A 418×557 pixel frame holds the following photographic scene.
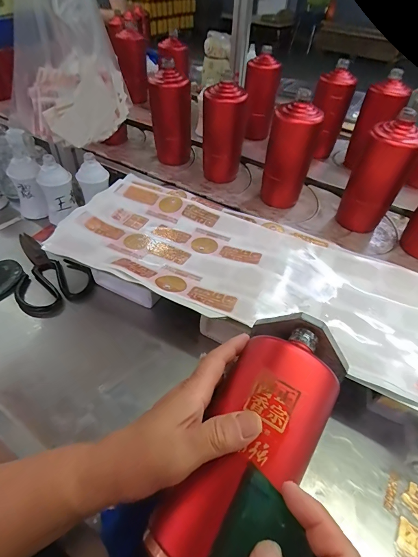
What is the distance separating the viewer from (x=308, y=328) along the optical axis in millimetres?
284

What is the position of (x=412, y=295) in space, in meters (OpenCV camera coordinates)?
(0.276, 0.023, 0.419)

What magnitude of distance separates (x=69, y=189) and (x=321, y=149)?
23.04 inches

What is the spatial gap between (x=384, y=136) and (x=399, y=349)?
0.319m

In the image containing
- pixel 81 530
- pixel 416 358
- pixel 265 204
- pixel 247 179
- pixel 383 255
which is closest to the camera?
pixel 81 530

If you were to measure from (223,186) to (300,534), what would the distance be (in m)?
0.583

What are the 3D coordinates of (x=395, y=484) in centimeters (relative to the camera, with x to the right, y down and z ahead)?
(18.5, 20.5, 30.6)

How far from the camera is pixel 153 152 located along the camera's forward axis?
74.3cm

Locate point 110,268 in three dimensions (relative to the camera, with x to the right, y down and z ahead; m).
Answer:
(-0.130, -0.014, 0.406)

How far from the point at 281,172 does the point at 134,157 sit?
0.347 metres

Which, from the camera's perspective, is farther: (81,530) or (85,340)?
(85,340)

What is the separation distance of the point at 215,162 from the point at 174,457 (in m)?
0.574

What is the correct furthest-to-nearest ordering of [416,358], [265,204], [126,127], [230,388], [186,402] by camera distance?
[126,127] → [265,204] → [416,358] → [230,388] → [186,402]

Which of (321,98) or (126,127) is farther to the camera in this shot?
(126,127)

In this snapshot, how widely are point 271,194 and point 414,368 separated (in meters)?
0.382

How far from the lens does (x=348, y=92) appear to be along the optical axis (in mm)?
667

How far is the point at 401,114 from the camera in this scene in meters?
0.449

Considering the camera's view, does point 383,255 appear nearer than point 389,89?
Yes

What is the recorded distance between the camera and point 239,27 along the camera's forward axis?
2.858 feet

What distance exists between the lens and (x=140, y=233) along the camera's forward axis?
49.1 centimetres

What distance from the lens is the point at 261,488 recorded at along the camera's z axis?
0.620ft

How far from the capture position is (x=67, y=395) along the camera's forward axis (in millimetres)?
354

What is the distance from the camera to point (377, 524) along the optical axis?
0.933 feet
